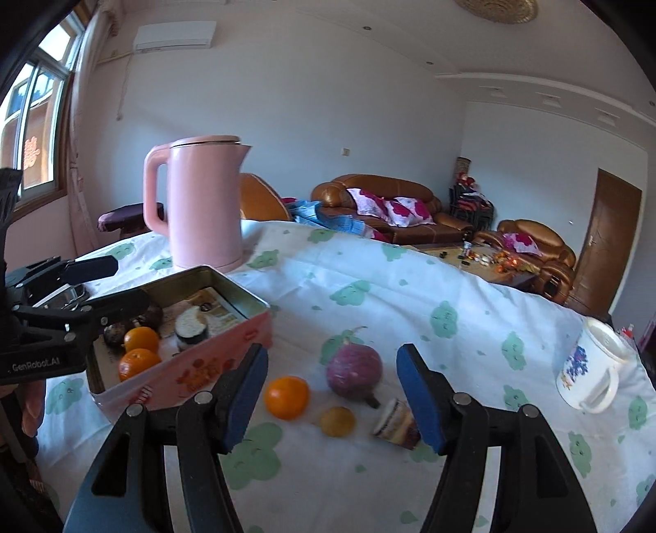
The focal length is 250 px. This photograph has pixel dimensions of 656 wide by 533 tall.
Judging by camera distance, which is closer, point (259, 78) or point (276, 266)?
point (276, 266)

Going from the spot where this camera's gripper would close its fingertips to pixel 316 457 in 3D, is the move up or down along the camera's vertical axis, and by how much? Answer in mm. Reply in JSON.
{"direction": "down", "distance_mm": 95}

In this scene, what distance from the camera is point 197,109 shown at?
5.543ft

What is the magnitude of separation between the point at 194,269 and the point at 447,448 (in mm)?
339

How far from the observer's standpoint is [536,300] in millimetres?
312

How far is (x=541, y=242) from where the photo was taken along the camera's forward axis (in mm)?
2545

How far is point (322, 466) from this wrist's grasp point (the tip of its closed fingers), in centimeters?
10.2

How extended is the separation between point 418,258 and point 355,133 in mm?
2880

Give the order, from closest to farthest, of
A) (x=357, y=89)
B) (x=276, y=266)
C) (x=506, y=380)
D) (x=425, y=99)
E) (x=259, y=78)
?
(x=506, y=380) < (x=276, y=266) < (x=259, y=78) < (x=357, y=89) < (x=425, y=99)

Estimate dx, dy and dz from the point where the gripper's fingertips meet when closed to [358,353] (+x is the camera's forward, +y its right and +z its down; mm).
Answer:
(74, 22, 23)

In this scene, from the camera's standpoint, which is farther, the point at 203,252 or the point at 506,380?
the point at 203,252

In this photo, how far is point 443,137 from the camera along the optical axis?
341.9cm

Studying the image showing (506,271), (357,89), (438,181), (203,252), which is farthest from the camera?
(438,181)

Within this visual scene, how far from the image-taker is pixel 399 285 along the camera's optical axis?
1.255ft

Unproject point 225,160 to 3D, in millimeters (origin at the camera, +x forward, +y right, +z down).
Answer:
(330, -163, -187)

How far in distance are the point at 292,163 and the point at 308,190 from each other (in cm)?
37.6

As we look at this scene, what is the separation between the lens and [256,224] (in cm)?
50.1

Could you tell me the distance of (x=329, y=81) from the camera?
86.14 inches

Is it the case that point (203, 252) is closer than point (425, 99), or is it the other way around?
point (203, 252)

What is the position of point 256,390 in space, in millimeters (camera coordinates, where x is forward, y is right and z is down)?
(95, -31, 45)

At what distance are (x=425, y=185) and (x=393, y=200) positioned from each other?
1.190 meters

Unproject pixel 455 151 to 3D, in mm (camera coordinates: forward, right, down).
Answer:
(3695, 2249, -2371)

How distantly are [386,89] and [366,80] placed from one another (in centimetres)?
34.5

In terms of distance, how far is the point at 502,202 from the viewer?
10.893 ft

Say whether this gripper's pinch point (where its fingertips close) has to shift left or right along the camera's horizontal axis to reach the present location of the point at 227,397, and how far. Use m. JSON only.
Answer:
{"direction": "left", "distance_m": 0.036}

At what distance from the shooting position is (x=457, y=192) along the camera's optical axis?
3.590 meters

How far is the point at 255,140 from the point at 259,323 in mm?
2505
